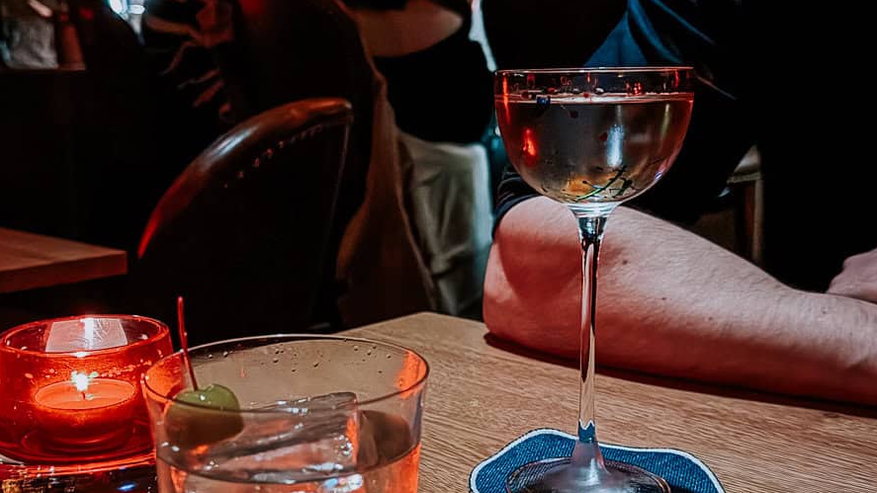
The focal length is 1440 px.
From where the picture was taken, the wine glass at x=591, y=177 is about 0.568 m away.
In camera coordinates, the red votive candle holder has a depth of 0.549 m.
The depth at the spot at pixel x=759, y=386 is 0.673 m.
The direct distance between the wine glass at x=591, y=177 and the lit tealight candle at x=85, y=408 works out to 0.215 m.
